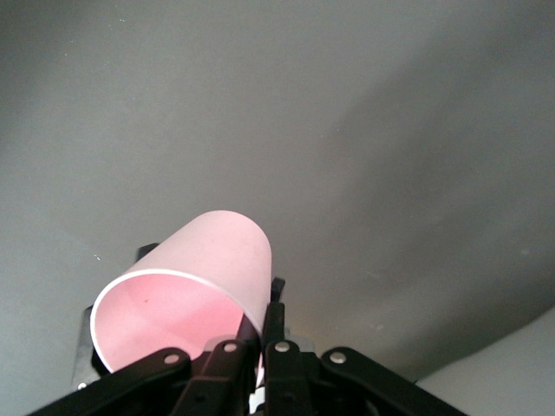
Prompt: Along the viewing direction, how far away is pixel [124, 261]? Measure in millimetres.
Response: 655 millimetres

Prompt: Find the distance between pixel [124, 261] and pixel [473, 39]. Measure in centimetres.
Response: 69.7 centimetres

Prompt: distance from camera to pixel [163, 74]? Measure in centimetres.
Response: 49.9 centimetres

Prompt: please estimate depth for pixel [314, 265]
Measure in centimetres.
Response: 64.8 centimetres

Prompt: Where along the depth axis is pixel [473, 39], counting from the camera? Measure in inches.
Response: 18.5 inches

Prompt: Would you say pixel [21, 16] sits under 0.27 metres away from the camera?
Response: no

